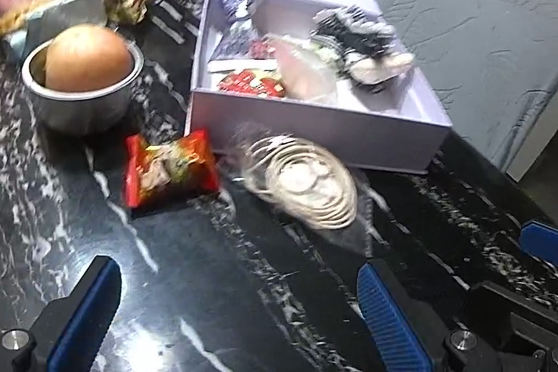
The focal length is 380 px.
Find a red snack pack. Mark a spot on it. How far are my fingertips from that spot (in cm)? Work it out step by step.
Where the fingertips would meet: pixel (234, 259), depth: about 13.1 cm
Red snack pack: pixel (171, 168), depth: about 25.6 cm
Forward = object depth - fingertip depth = 25.6 - 13.1 = 12.5 cm
Right of the fingertips: about -4.3 cm
Down from the fingertips: about -2.8 cm
Total distance = sqrt(forward^2 + right^2 + down^2) = sqrt(12.5^2 + (-4.3)^2 + (-2.8)^2) = 13.5 cm
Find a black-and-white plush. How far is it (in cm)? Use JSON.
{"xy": [361, 44], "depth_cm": 35.5}
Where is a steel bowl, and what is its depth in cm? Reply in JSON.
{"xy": [83, 100], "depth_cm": 25.7}
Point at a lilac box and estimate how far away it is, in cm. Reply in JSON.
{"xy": [317, 127], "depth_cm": 29.2}
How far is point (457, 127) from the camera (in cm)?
57.8
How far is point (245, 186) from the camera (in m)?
0.286
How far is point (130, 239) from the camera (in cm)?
24.3
